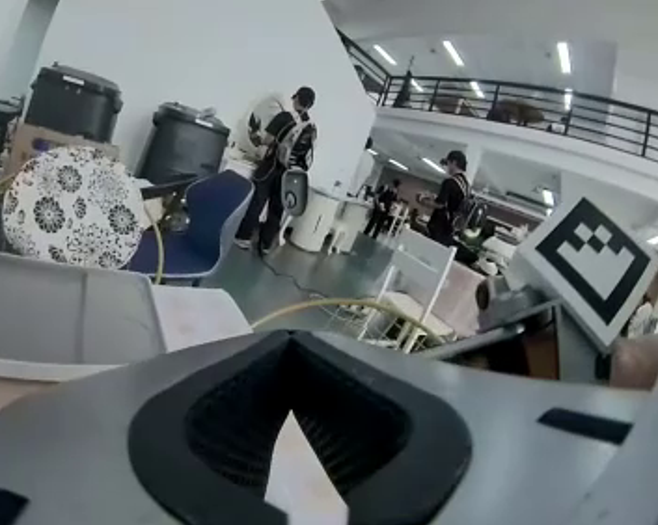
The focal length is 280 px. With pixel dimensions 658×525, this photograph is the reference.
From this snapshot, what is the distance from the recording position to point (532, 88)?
3.94m

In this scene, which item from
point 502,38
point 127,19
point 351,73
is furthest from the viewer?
point 502,38

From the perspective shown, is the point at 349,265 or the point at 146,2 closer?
the point at 146,2

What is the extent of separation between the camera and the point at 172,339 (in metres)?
0.40

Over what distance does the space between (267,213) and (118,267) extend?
6.853 ft

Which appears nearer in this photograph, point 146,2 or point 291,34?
point 146,2

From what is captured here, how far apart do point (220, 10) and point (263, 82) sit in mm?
852

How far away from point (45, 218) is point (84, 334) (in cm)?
53.9

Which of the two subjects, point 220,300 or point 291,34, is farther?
point 291,34

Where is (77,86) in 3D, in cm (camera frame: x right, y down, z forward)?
(-142.2, -94.2, 99.9)

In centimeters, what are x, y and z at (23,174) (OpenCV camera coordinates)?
(-79.7, -18.7, 45.7)

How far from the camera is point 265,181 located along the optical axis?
2.45m

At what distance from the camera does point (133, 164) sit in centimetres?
196.7

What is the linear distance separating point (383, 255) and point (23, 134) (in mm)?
4715

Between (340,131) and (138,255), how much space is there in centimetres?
321.8

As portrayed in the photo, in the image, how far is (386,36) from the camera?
210.60 inches

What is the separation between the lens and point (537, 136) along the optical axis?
12.378ft

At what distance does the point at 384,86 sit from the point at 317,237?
15.084ft

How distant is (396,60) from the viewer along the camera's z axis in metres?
6.43

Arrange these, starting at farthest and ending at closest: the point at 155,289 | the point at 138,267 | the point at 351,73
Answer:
1. the point at 351,73
2. the point at 138,267
3. the point at 155,289

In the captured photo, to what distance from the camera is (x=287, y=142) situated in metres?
2.30

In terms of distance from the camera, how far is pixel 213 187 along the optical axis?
3.734 ft

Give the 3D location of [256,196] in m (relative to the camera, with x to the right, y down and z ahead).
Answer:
(-0.676, -0.610, 2.520)
